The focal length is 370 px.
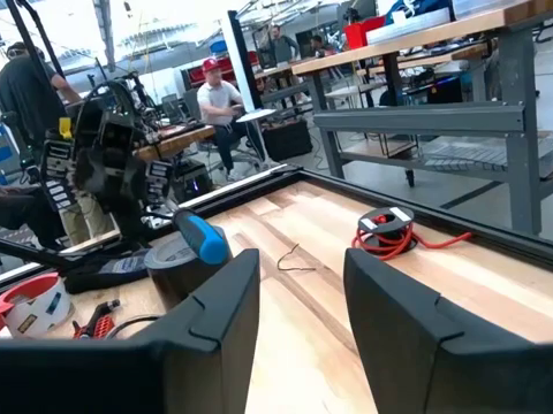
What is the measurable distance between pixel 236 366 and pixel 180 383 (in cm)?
3.3

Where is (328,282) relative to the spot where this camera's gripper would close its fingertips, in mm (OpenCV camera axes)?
(53, 70, 323)

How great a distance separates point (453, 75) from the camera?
10.902 ft

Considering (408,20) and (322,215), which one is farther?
(408,20)

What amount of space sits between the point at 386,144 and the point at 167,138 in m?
1.302

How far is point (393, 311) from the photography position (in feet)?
0.246

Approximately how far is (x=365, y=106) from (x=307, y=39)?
404.0cm

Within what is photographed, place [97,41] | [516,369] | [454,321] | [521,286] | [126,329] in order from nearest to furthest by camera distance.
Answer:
[516,369]
[454,321]
[521,286]
[126,329]
[97,41]

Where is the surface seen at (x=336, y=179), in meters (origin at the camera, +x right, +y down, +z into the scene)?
(0.114, -0.052, 0.712)

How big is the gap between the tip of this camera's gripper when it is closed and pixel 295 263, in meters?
0.390

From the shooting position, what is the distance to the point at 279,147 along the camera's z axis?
4572 millimetres

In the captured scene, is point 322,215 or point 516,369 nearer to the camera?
point 516,369

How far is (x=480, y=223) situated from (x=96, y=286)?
56.5 centimetres

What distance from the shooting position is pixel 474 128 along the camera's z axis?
4.361 feet

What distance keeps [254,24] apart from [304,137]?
2180mm

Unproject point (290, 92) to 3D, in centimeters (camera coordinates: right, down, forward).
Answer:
(20.1, -165.7, 535.8)

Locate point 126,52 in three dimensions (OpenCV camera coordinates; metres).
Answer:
(-1.971, -2.026, 4.760)

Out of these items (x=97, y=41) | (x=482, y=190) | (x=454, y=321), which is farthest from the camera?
(x=97, y=41)

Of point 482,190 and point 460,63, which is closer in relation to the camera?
point 482,190

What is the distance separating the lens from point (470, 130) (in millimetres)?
1346

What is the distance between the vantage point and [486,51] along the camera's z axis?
10.025 feet

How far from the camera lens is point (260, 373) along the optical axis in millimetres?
331

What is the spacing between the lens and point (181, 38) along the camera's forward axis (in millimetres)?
4839

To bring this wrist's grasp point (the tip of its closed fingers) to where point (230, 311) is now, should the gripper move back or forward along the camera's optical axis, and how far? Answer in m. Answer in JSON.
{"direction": "back", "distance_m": 0.043}

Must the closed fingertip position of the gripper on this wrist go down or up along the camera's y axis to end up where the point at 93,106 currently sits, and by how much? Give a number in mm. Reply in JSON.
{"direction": "up", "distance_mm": 177}

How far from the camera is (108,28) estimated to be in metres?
4.620

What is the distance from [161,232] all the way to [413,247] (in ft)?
1.635
